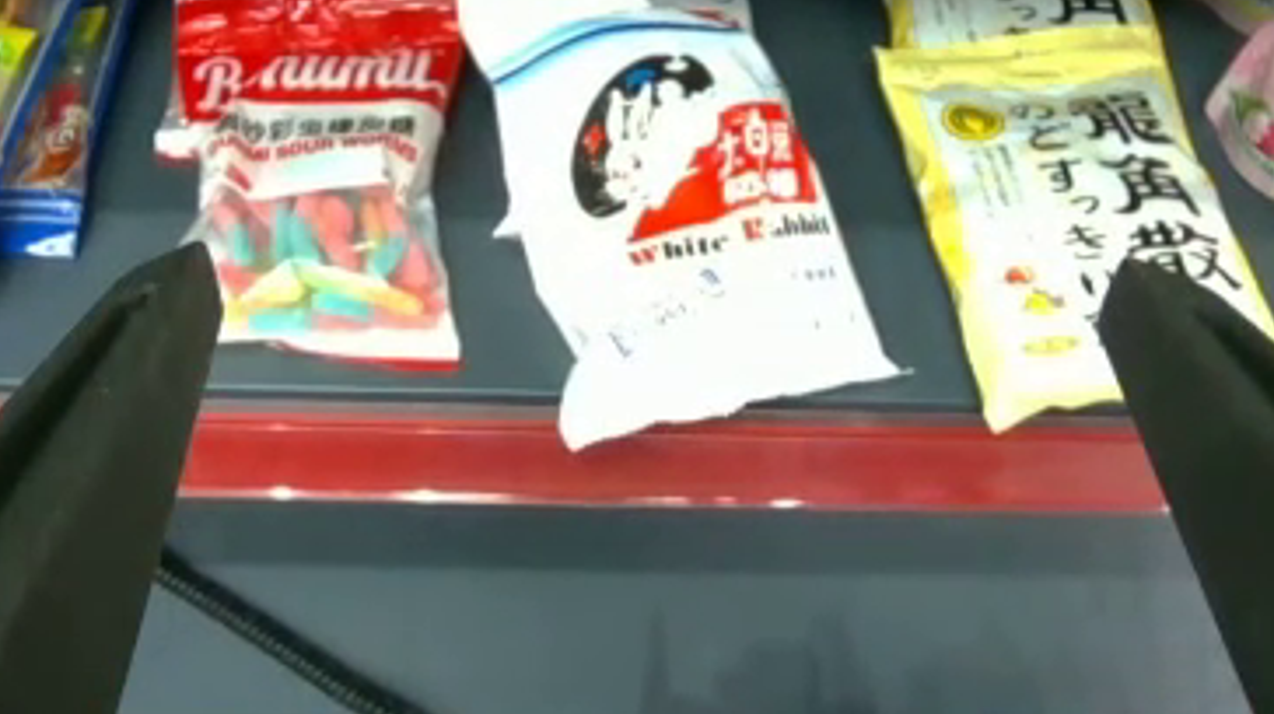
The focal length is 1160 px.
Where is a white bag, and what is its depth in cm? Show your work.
Location: (670, 166)
Edges: (513, 207), (798, 136)
Span in the image = sqrt((798 - 513)**2 + (207 - 136)**2) = 294 px
Actual span ~ 11.6 cm
Depth = focal length * actual span / span in the image = 1160 * 11.6 / 294 = 45.8 cm
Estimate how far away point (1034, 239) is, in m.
0.467
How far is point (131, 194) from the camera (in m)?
0.498
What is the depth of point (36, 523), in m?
0.087
